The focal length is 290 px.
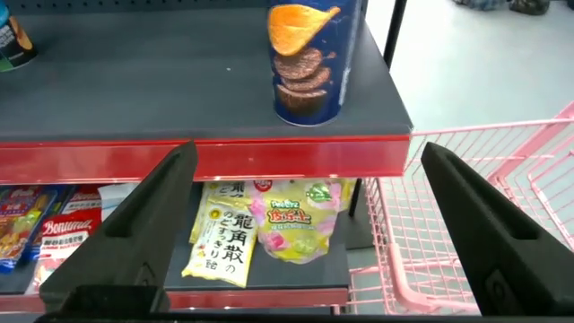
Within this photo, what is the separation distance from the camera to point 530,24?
239.4cm

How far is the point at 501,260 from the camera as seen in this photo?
0.078 meters

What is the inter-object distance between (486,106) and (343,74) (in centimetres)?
197.5

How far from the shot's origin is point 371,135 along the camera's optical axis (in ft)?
0.878

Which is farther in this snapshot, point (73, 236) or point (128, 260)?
point (73, 236)

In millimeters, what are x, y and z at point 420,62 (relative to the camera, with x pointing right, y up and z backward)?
(967, 690, -2112)

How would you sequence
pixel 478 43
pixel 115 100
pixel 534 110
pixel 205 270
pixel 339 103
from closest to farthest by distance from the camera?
pixel 339 103
pixel 115 100
pixel 205 270
pixel 534 110
pixel 478 43

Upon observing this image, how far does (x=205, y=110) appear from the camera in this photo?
0.291 meters

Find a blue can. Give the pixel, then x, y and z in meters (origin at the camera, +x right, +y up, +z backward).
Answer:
(308, 58), at (0.019, 0.075, -0.221)

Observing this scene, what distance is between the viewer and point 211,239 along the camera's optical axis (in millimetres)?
631

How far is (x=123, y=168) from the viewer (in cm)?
27.8

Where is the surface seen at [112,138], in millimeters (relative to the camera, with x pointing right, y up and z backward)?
(-155, 19, -273)

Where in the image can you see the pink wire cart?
[401, 277]

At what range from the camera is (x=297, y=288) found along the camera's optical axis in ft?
1.907

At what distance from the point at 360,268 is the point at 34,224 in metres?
0.897

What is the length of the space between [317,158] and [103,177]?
0.200 metres

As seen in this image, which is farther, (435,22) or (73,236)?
(435,22)

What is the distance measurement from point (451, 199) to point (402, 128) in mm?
175

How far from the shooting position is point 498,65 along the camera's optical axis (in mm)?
2067
